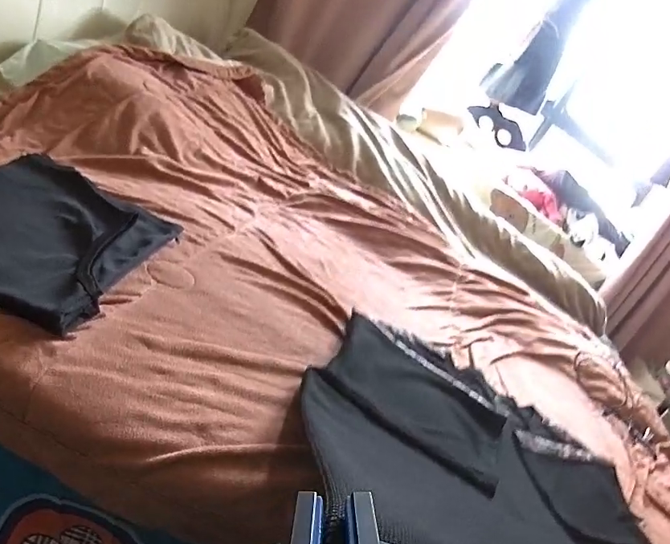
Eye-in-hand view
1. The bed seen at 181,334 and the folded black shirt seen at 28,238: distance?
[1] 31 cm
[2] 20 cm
[2] 20 cm
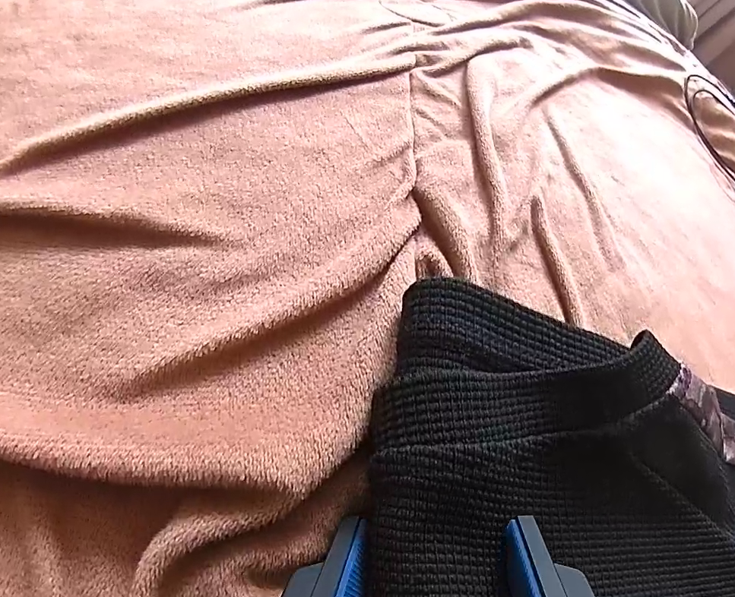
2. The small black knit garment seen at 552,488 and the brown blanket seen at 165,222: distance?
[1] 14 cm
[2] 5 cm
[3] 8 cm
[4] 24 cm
[1] 14 cm
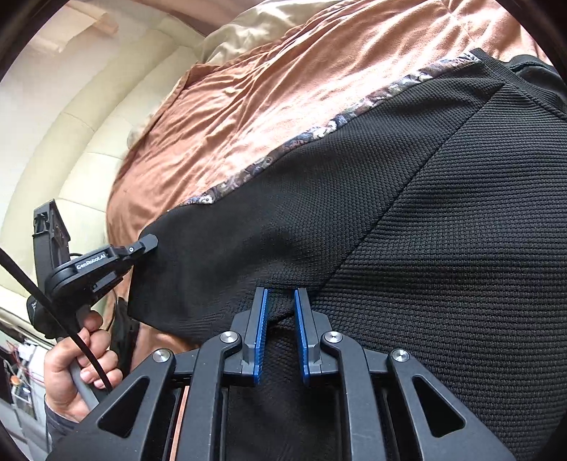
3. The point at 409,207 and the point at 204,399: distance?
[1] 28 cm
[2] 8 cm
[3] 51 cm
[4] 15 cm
[4] 15 cm
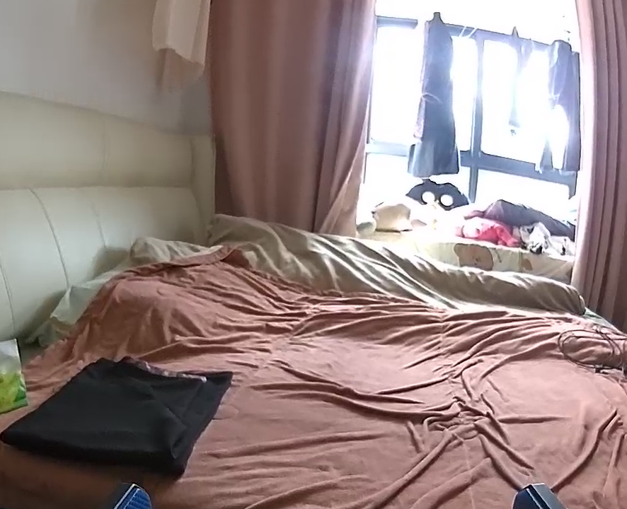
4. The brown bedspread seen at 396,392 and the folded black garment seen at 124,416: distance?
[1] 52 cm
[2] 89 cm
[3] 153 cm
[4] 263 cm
[1] 52 cm
